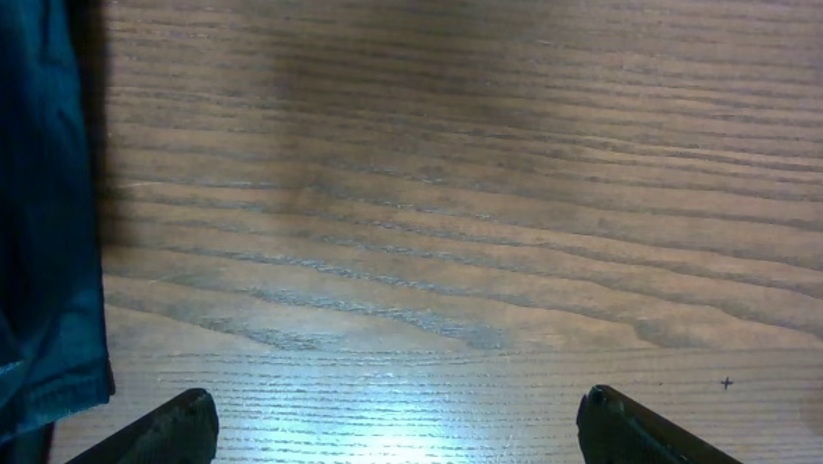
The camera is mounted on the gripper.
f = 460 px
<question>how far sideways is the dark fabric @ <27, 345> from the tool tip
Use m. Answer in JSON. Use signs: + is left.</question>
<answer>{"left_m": 0.133}</answer>
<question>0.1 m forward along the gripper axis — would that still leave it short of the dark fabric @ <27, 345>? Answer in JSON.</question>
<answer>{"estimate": false}</answer>
